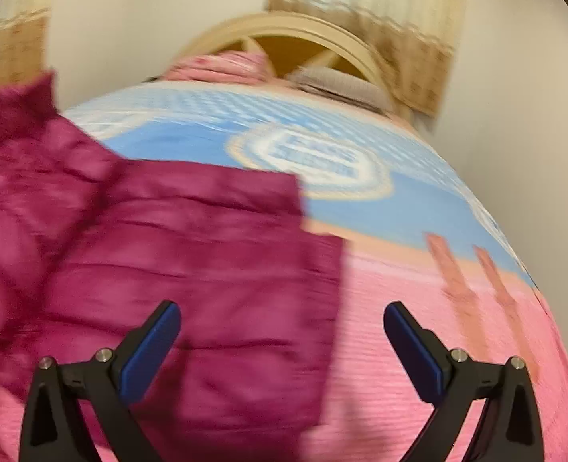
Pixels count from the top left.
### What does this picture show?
A gripper with two black-and-blue fingers is held over a bed with a pink and blue cover, where a puffy magenta garment is lying.

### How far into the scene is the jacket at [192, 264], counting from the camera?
Around 173mm.

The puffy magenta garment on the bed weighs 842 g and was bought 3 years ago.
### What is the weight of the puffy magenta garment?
The garment weighs 842 g.

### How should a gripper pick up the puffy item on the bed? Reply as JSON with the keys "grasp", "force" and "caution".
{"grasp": "pinch a fold of the fabric near an edge", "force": "gentle but firm enough that the smooth fabric does not slip", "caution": "lift slowly and avoid catching the bed cover underneath"}

